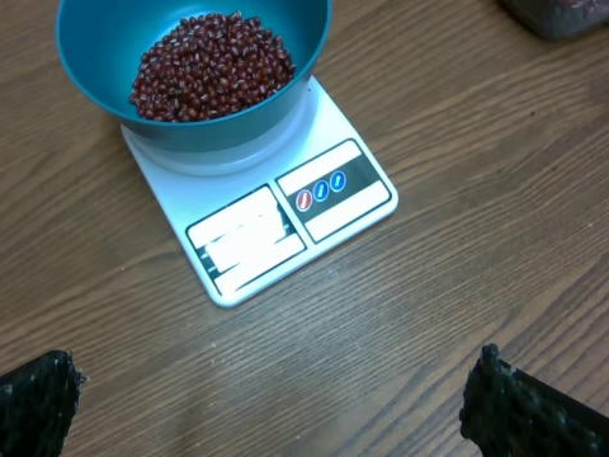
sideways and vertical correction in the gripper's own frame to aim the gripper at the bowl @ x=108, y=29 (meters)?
0.117 left; 0.072 up
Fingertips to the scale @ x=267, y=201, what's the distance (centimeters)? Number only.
20.6
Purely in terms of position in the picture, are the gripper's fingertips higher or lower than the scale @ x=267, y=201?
lower
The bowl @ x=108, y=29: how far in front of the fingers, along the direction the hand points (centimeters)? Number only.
24.5
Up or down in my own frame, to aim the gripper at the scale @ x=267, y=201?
down
